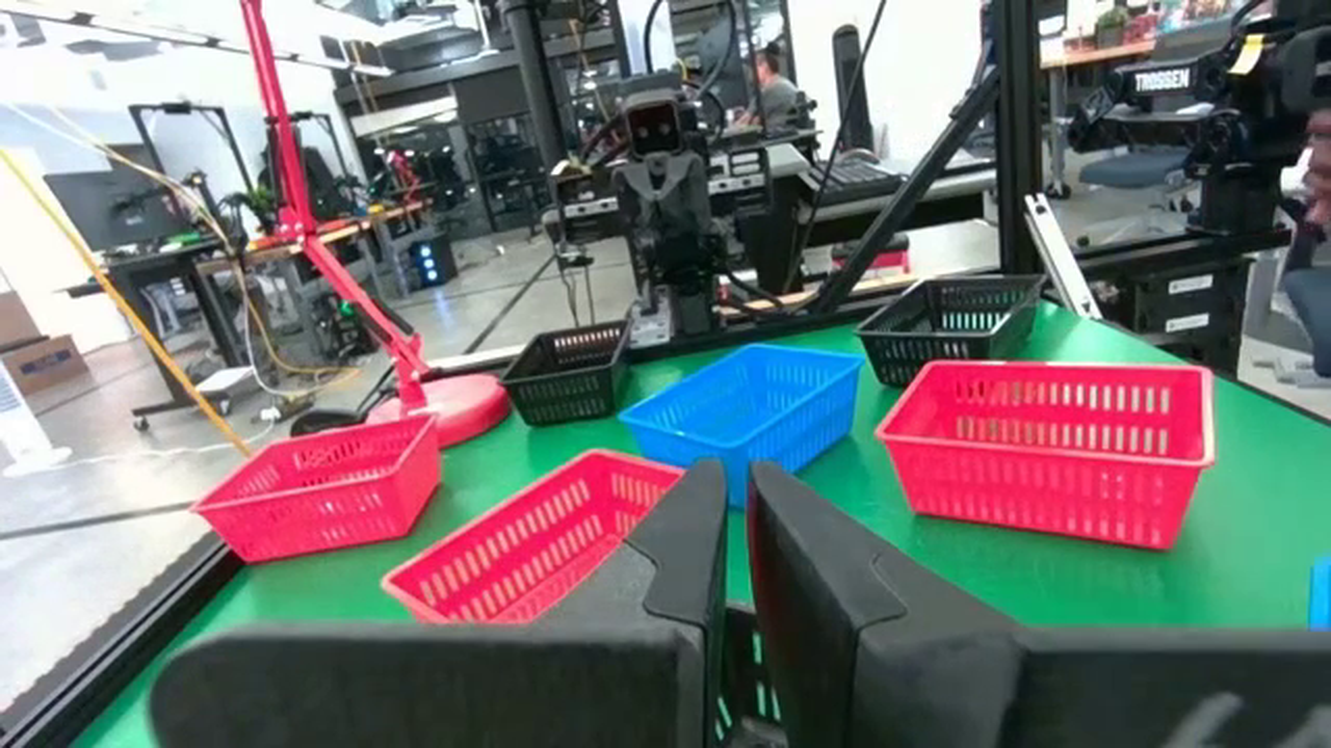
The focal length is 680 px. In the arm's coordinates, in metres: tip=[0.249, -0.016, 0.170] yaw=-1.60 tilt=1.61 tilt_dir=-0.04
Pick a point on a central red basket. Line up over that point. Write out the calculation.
Central red basket: at (502, 570)
Spot straight below the gripper: below the picture
Gap right in the picture ≈ -0.137 m
Gap up in the picture ≈ 0.227 m
Picture right, in the arm's axes = (cos(yaw), sin(yaw)) = (cos(-1.60), sin(-1.60)) = (-0.029, -1.000)
Picture up, in the arm's axes = (-sin(yaw), cos(yaw)) = (1.000, -0.029)
Move = gap right × picture right + gap up × picture up = -0.137 × (-0.029, -1.000) + 0.227 × (1.000, -0.029) = (0.231, 0.130) m
Goal = tip + move = (0.249, -0.016) + (0.231, 0.130) = (0.480, 0.114) m
Distance to move = √(0.231² + 0.130²) = 0.265 m
Lined up to begin with (within 0.02 m)? 0.265 ≥ 0.02, so no
